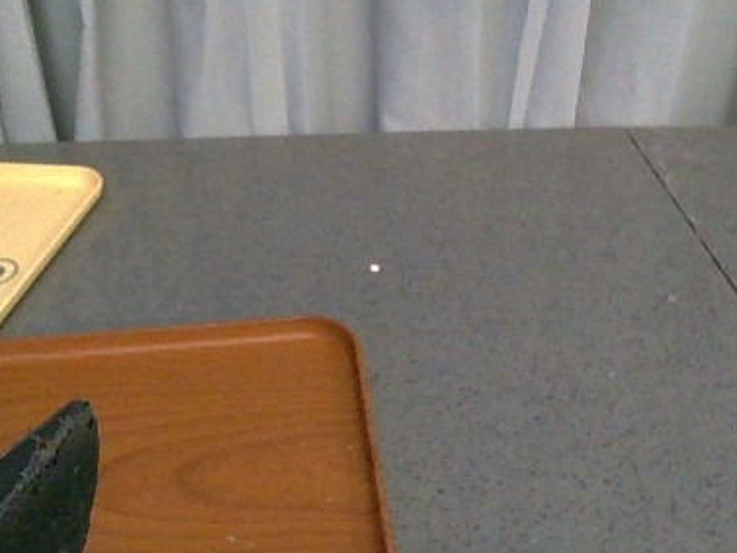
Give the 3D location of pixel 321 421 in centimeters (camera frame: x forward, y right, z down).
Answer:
(42.0, -2.5, 7.7)

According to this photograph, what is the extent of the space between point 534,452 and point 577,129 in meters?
0.41

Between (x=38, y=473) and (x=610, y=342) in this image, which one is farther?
(x=610, y=342)

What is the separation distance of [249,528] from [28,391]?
0.544 feet

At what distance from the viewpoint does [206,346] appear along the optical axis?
1.545ft

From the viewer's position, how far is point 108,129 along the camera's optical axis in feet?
2.33

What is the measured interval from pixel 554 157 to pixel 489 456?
0.35 m

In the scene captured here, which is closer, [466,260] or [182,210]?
[466,260]

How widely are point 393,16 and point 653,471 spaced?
423 mm

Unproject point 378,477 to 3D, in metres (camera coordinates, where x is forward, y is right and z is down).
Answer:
(0.385, 0.005, 0.098)

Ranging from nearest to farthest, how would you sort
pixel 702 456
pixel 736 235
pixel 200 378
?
1. pixel 702 456
2. pixel 200 378
3. pixel 736 235

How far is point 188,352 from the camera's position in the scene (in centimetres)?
46.8

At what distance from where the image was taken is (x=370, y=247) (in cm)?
56.4

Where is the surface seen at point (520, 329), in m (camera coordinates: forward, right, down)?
(0.486, 0.094, 0.033)

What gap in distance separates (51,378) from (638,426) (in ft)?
1.08

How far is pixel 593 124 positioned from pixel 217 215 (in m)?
0.35

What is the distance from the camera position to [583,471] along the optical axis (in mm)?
395

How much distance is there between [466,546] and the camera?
36.0 centimetres

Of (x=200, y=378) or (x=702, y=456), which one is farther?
(x=200, y=378)

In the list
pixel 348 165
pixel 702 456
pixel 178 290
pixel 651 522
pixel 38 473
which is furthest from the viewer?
pixel 348 165

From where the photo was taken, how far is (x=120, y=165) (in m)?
0.68

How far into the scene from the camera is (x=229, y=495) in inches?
14.97

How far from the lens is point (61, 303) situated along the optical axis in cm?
51.3
